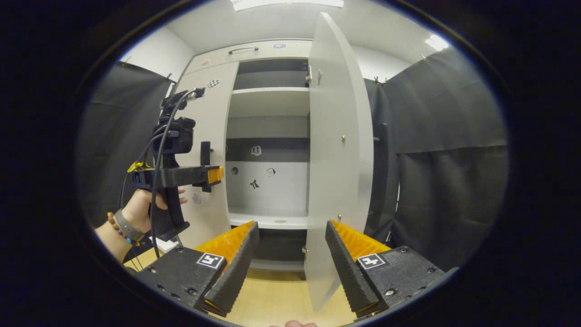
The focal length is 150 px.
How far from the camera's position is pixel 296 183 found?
637 millimetres

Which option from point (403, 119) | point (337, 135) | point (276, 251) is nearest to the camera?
point (337, 135)

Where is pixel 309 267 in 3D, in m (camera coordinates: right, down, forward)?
(0.050, 0.317, 0.310)

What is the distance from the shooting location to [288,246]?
582 mm

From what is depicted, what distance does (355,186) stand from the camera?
0.119m

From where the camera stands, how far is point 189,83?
33.5 cm

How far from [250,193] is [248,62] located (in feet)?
2.045

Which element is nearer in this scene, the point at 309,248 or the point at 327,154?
the point at 327,154

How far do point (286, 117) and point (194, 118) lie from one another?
0.386 metres

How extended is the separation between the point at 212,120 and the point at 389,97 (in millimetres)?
1221

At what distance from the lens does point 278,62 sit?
384 mm

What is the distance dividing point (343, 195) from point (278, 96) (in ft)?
1.321

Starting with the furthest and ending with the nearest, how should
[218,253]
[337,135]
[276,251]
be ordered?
1. [276,251]
2. [337,135]
3. [218,253]

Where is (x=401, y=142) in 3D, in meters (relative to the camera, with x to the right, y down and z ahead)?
(0.782, -0.198, 0.798)

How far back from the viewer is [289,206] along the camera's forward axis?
25.42 inches

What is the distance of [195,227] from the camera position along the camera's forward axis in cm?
37.3

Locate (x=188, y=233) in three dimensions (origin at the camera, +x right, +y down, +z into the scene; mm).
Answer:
(-372, 271, 374)

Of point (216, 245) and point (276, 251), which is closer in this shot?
point (216, 245)

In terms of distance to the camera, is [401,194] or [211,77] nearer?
[211,77]

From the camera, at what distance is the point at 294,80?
51.3 cm

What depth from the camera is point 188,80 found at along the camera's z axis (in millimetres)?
333

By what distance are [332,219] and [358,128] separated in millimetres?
132

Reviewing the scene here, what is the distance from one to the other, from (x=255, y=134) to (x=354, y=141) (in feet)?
1.845
